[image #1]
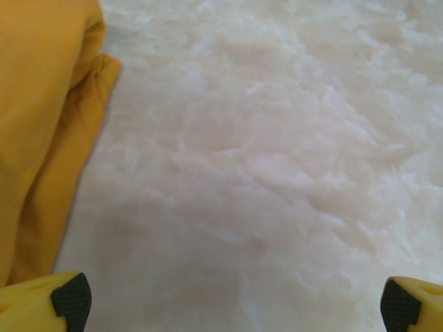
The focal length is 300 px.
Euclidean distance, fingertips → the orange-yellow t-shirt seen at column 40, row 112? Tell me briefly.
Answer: Distance is 128 millimetres.
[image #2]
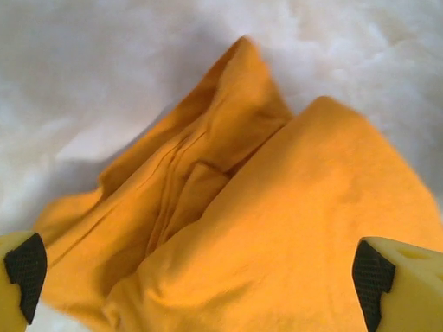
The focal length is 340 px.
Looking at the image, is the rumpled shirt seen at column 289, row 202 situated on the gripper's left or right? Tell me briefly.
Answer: Right, I think.
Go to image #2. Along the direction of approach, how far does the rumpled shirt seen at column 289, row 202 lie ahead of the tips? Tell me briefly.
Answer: Approximately 64 millimetres.
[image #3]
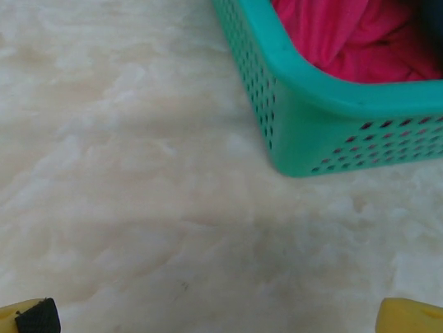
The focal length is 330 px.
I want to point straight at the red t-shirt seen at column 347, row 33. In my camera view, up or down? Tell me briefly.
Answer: I'd say up.
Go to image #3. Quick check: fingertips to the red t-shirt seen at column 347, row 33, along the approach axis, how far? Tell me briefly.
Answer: 130 millimetres.
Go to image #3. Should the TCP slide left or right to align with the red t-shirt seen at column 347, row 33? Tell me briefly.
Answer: I'd say right.
